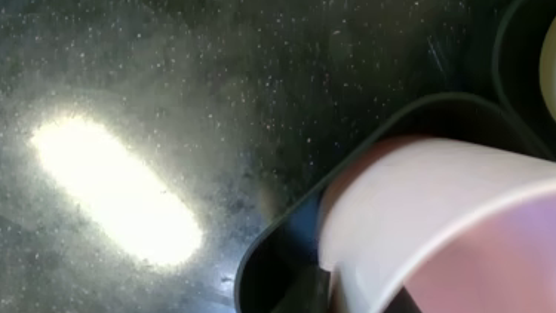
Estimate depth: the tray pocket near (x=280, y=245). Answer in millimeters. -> 160 millimeters
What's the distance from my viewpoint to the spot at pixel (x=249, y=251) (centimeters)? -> 16.3 centimeters
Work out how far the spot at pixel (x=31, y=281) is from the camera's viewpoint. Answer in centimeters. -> 16.6 centimeters
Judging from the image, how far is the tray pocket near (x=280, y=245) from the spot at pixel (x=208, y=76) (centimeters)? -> 6.0 centimeters
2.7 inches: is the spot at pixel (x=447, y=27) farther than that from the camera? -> Yes
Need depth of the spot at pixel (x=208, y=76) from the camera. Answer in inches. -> 6.2 inches
